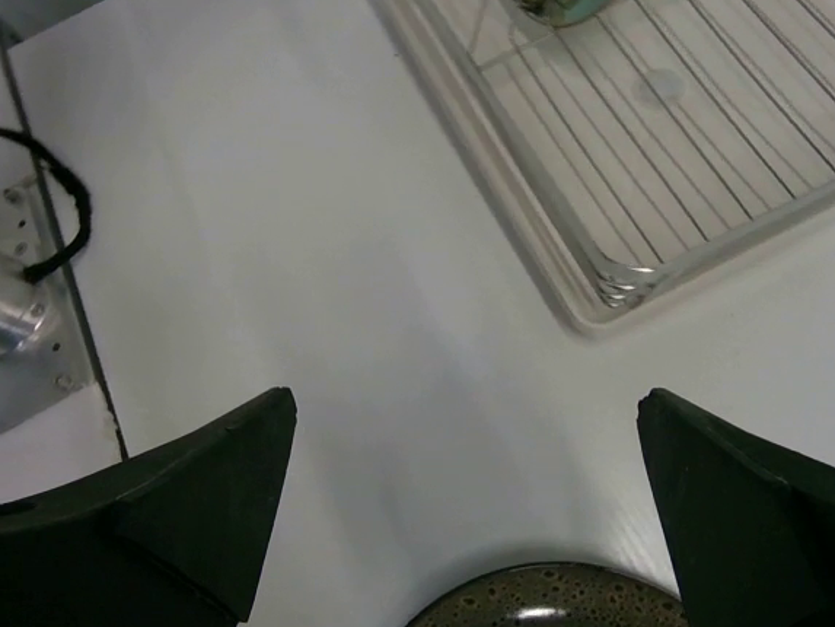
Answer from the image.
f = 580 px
Is the brown plate at (542, 610) found on the right side of the jaws from the camera's view?

Yep

Fingertips: closer than 20 cm to the dish rack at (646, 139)?

Nope

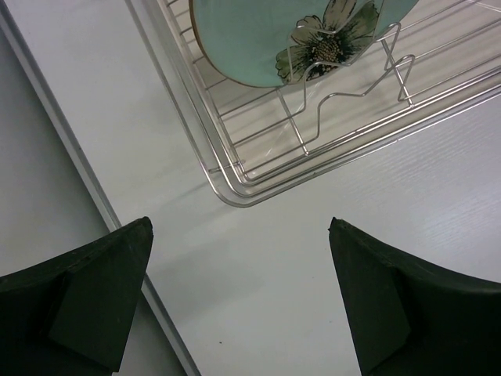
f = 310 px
Is the rack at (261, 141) found on the right side of the jaws from the camera's view?

Yep

Fingertips: closer than 20 cm to the pale mint-green plate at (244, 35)?

Yep

